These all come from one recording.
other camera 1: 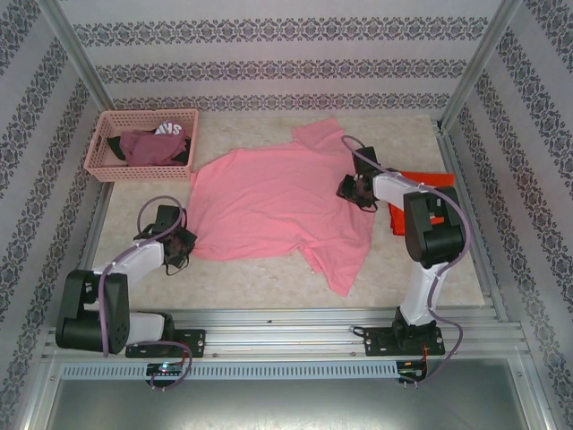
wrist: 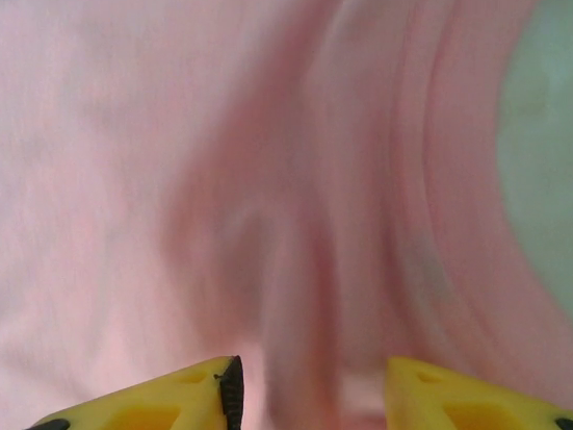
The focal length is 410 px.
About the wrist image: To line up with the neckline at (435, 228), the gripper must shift right.
